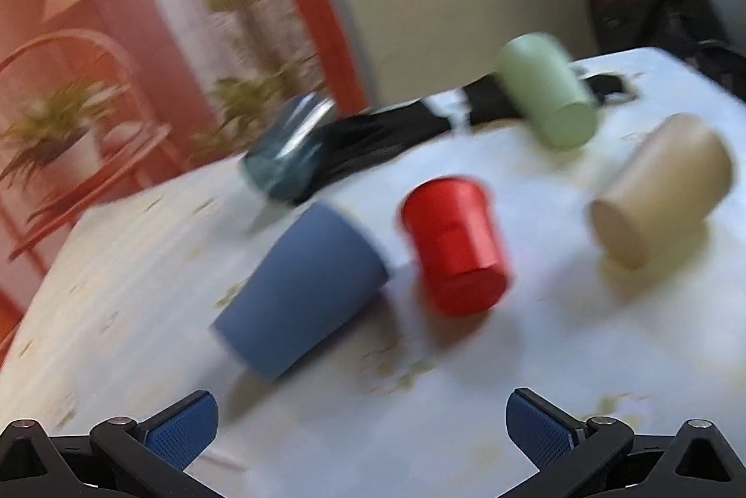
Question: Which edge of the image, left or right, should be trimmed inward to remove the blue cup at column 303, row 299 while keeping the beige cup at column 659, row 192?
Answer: left

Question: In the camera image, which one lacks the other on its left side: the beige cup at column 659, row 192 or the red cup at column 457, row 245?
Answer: the red cup

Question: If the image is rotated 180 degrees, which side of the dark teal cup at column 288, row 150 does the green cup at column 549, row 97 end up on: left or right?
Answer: left

